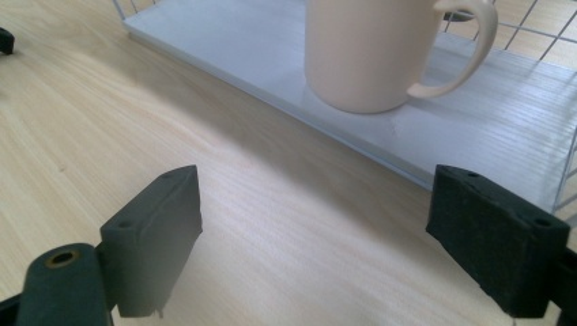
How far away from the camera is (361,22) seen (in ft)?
0.499

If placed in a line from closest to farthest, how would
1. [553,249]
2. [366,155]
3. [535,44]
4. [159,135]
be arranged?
[553,249]
[366,155]
[159,135]
[535,44]

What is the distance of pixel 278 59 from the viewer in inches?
9.90

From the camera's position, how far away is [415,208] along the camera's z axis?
179 mm

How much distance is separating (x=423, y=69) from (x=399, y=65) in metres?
0.026

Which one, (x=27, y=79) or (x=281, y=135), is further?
(x=27, y=79)

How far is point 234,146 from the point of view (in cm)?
21.7

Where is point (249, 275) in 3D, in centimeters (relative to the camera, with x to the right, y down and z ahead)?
(-2.1, 6.2, 16.1)

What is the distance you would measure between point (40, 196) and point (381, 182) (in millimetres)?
230

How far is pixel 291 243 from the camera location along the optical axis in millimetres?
171

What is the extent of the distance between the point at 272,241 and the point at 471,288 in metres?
0.107

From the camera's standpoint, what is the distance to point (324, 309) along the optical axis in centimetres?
14.9

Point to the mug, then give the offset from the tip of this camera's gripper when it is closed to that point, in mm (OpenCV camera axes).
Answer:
(370, 52), offset (37, -68, 51)

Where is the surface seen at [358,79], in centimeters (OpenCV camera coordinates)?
(4.3, -5.1, 18.0)

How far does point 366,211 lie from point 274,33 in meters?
0.190

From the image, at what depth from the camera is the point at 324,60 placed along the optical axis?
184 mm

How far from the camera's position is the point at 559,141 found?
184 mm

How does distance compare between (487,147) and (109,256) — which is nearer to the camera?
(109,256)
